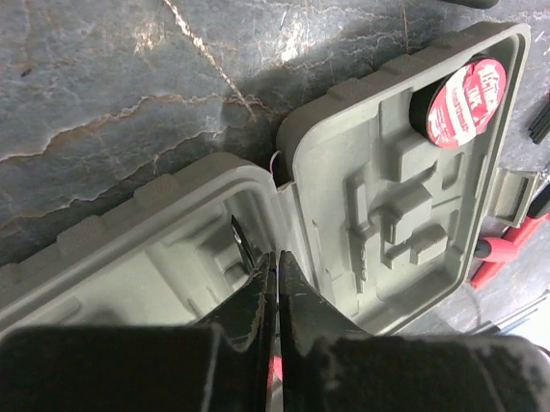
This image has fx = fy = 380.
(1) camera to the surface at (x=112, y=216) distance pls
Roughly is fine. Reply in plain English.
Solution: Seen from the camera, the surface at (x=112, y=216) lies at a depth of 12 cm.
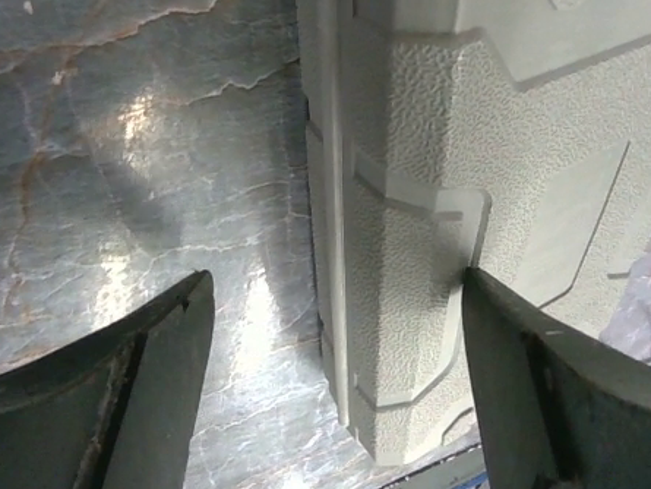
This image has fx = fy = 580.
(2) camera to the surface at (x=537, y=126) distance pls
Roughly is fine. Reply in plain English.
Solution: Seen from the camera, the surface at (x=537, y=126) lies at a depth of 12 cm.
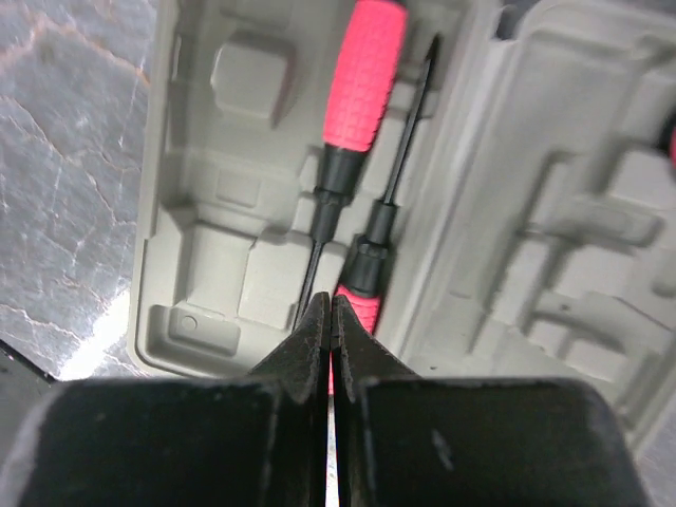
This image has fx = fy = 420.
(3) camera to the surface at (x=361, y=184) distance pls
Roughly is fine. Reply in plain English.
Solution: Seen from the camera, the surface at (x=361, y=184) lies at a depth of 17 cm.
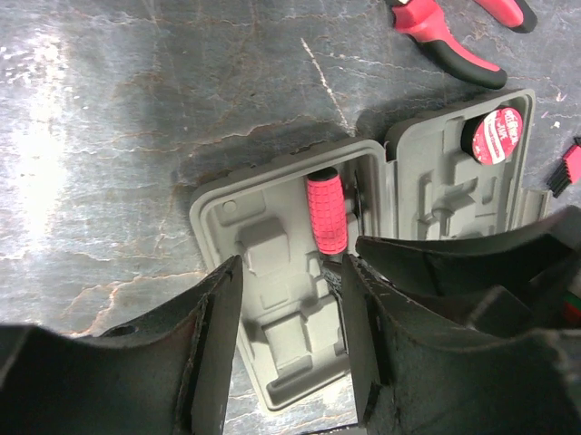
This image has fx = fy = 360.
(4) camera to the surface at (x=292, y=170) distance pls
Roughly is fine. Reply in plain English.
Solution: Seen from the camera, the surface at (x=292, y=170) lies at a depth of 20 cm.
